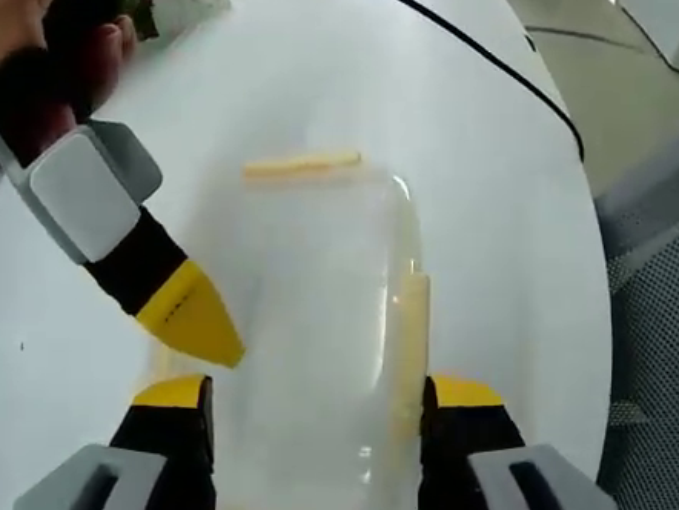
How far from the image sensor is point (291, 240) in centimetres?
22.6

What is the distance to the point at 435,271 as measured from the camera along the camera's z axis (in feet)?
0.641

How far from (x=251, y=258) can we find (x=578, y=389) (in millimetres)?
237

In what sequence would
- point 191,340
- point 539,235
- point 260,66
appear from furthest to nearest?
1. point 260,66
2. point 539,235
3. point 191,340

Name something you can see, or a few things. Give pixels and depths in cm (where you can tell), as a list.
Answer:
- white table (357, 71): 27.7 cm
- black cable (464, 36)

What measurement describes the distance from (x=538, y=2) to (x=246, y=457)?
259.6 centimetres

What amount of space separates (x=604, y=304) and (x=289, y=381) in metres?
0.209

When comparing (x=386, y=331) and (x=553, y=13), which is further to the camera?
(x=553, y=13)

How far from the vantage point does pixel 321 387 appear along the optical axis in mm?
185

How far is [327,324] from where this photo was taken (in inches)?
7.84

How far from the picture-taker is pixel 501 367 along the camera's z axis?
6.47 inches

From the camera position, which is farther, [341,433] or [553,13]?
[553,13]

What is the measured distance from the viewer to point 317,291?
0.209m

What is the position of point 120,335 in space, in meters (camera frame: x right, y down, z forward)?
(-0.190, 0.075, 0.233)

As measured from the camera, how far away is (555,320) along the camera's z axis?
6.48 inches

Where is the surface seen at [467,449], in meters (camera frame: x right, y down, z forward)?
(0.032, 0.049, 0.067)

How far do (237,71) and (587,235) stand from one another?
0.386 meters

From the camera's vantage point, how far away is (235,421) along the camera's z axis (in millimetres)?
188
